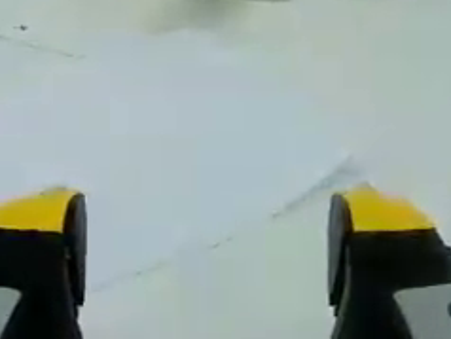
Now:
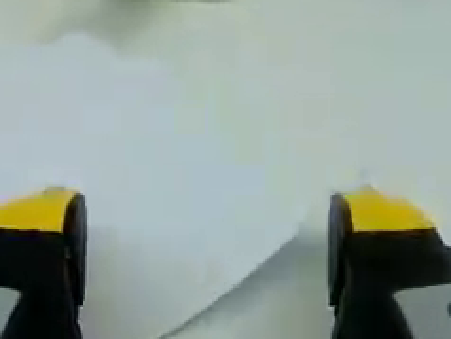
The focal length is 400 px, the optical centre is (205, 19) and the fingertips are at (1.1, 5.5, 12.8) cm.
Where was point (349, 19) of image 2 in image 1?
[382, 26]
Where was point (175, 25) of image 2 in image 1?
[235, 22]
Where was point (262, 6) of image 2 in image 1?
[310, 8]
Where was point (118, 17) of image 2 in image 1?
[186, 11]
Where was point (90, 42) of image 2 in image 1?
[160, 36]
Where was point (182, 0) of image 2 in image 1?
out of view
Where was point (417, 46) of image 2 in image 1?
[431, 52]
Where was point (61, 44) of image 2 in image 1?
[135, 36]
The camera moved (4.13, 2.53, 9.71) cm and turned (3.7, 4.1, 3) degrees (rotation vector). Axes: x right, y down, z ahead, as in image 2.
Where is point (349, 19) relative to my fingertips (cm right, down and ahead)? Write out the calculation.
Match in image 1: (382, 26)
Lens distortion: large, but it has little effect on this depth
Without the rotation = (382, 26) rotated by (-3.7, -4.1, -3) degrees = (350, 43)
Disparity in y = 43 - 19 = 24 px
Pixels from centre = 43 - 19 = 24 px
Depth = (focal length * move down - pixels from centre * move ahead) / disparity = (400 * 2.53 - 24 * 9.71) / 24 = (1012 - 233.04) / 24 = 778.96 / 24 = 32.5 cm
Right of the camera ≈ 12.2 cm
Down from the camera ≈ 0.1 cm
From the fingertips = (right, down, depth) - fingertips = (12.2, 0.1, 32.5) - (1.1, 5.5, 12.8) = (11.1, -5.4, 19.7) cm
Between the fingers? no
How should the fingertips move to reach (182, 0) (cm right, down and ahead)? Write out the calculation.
Match in image 1: out of view, so can't triangulate
Depth ≈ 37.6 cm
Right of the camera = (x - centre x) * depth / focal length = (182 - 205) * 37.6 / 400 = -2.2 cm
Down from the camera = (y - centre y) * depth / focal length = (0 - 19) * 37.6 / 400 = -1.8 cm
From the fingertips = (right, down, depth) - fingertips = (-2.2, -1.8, 37.6) - (1.1, 5.5, 12.8) = (-3.3, -7.3, 24.8) cm
Between the fingers? no
